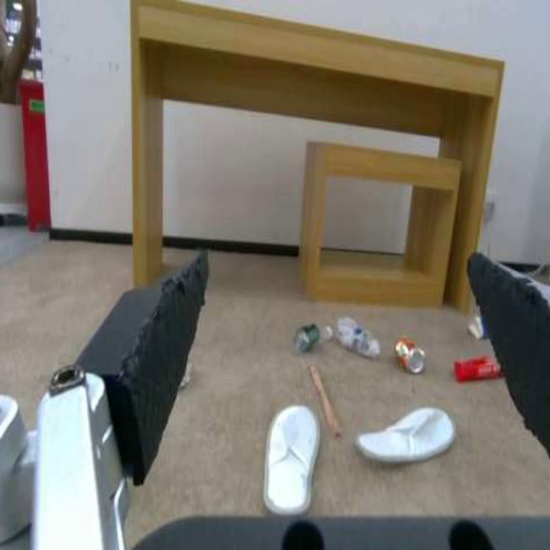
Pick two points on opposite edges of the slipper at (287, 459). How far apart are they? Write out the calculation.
Real size ≈ 9.4 cm
Opposite edges: (266, 456), (314, 463)
Size in pixels = √((314 - 266)² + (463 - 456)²) = 49 px
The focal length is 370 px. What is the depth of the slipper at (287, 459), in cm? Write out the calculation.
Distance from the camera = focal length × real size / size in pixels = 370 × 9.4 / 49 = 71.0 cm
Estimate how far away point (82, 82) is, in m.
1.705
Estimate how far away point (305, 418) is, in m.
0.799
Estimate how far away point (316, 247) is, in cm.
143.9
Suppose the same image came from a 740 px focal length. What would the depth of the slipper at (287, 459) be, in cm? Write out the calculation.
Distance from the camera = focal length × real size / size in pixels = 740 × 9.4 / 49 = 142.0 cm
